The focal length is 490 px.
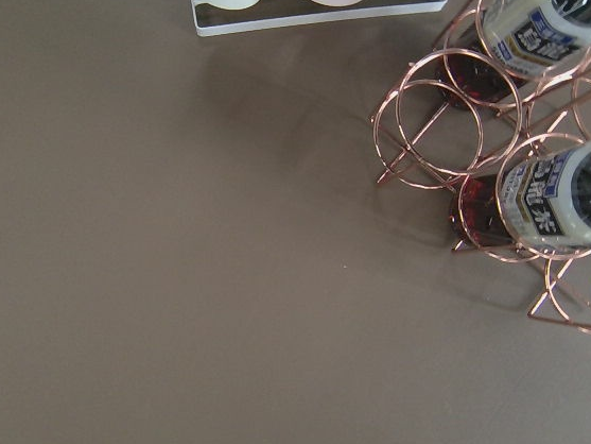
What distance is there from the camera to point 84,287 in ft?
1.334

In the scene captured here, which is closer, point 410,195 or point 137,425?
point 137,425

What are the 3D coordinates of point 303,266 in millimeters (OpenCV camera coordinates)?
(7, 38, 427)

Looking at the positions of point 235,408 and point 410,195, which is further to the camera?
point 410,195

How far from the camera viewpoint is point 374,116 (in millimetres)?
446

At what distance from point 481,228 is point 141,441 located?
32.1cm

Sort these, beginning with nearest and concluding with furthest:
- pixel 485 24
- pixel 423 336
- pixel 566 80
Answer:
pixel 485 24
pixel 423 336
pixel 566 80

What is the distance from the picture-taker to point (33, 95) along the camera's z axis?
41.7 cm

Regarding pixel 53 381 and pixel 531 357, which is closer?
pixel 53 381

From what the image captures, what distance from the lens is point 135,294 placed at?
1.347 feet

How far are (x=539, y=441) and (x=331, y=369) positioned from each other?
0.194 m

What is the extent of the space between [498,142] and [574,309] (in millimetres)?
164

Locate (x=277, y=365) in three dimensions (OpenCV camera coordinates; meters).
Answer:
(-0.015, 0.122, 0.417)

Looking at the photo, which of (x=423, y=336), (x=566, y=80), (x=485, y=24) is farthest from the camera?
(x=566, y=80)

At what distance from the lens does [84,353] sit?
402 millimetres

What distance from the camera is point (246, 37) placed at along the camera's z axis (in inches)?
17.40

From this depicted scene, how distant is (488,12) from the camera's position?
0.388 meters

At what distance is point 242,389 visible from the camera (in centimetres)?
41.2

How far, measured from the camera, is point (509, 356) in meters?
0.438

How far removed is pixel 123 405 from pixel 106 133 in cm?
22.9

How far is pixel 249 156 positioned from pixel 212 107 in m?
0.054

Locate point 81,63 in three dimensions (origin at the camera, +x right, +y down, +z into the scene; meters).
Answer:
(-0.186, -0.138, 0.424)

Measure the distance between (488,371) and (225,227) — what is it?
0.261m
